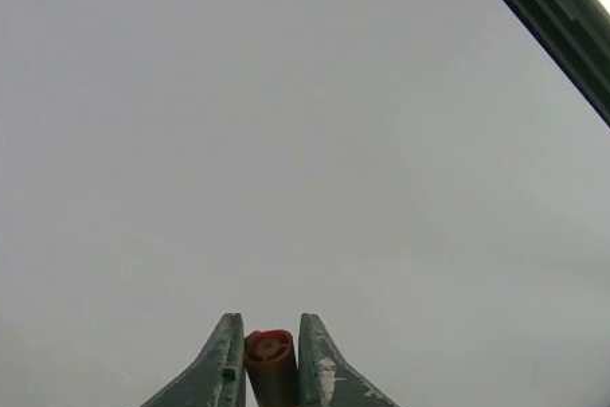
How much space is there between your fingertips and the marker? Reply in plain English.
Approximately 1.8 cm.
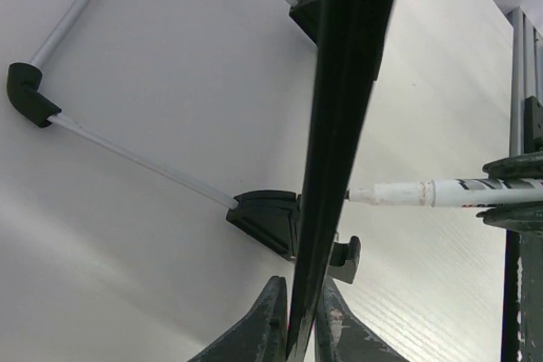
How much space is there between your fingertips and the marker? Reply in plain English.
Approximately 6.8 cm.
